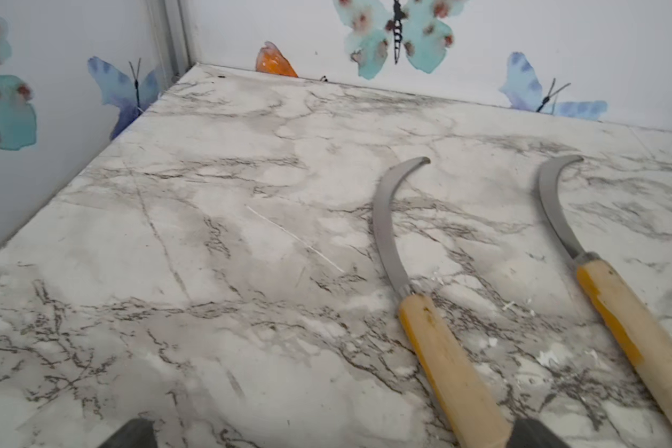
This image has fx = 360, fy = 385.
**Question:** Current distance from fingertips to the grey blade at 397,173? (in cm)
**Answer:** 24.6

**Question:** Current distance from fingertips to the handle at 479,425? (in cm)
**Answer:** 9.6

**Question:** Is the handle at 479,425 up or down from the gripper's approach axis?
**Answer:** down

